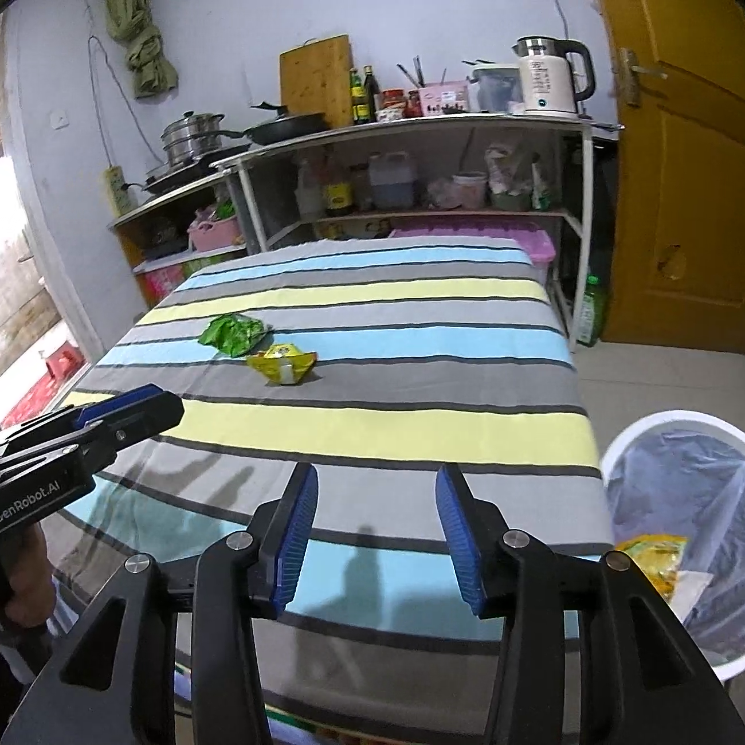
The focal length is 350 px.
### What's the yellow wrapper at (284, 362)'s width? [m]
about 0.034 m

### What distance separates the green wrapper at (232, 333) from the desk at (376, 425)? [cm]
about 19.0 cm

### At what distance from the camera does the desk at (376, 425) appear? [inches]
about 9.3 in

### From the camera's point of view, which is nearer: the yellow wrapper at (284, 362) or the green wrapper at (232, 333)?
the yellow wrapper

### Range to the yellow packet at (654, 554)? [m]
about 0.230 m

